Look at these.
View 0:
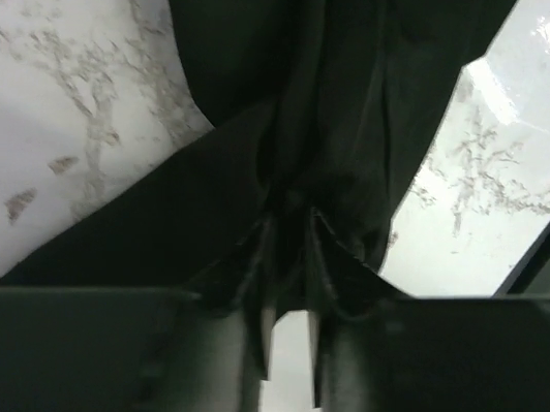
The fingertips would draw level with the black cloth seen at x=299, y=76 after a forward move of 1.8 inches.
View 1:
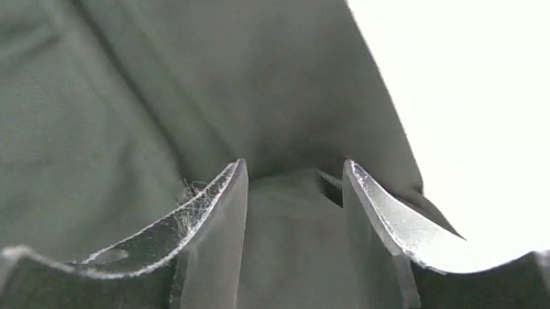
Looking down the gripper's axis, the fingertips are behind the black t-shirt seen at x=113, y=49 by 2.8 inches.
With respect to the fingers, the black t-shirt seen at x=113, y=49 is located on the left.
